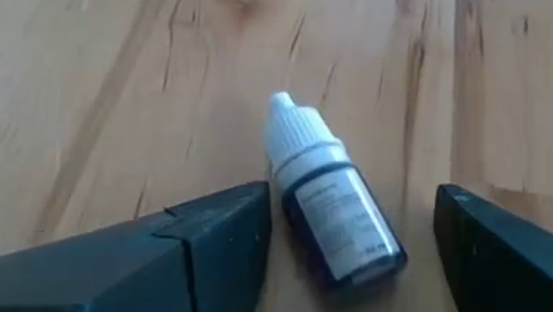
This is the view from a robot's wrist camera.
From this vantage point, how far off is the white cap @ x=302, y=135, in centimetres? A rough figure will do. Roughly 10cm.
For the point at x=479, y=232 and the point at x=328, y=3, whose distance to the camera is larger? The point at x=328, y=3 is further away.
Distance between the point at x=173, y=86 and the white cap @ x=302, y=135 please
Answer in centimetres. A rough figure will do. I get 5cm.
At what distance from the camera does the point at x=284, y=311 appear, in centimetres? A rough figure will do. 10cm.
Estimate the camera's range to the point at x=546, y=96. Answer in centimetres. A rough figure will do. 13cm from the camera.
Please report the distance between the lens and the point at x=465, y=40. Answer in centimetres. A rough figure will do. Roughly 14cm.
